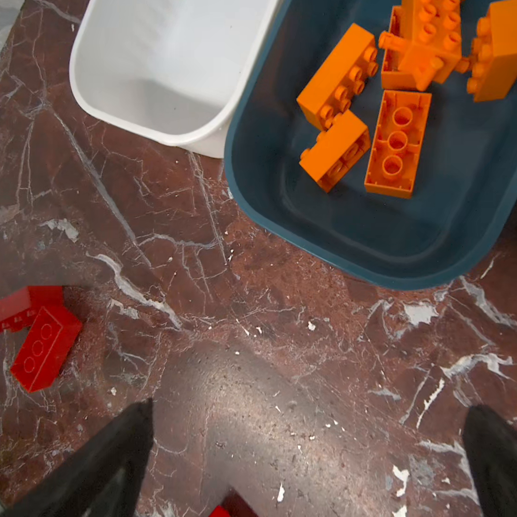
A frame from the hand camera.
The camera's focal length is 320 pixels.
Question: Toward the white tub at (x=178, y=17), does the orange brick at (x=391, y=172) need to move up or down in the image?
Answer: Up

Question: Is the white tub at (x=178, y=17) to the right of the red lego at (x=40, y=359) or to the left of it, in the image?
Answer: Right

Question: the move from the red lego at (x=40, y=359) to the orange brick at (x=391, y=172) in camera left/right, up/down, forward/back? Give it in centimeters. Round it.
Answer: Right 29 centimetres, up 14 centimetres, back 6 centimetres

Question: With fingers that open to 9 centimetres, is the red lego at (x=40, y=359) too wide for the gripper to close around it? Return a boolean.
Answer: False

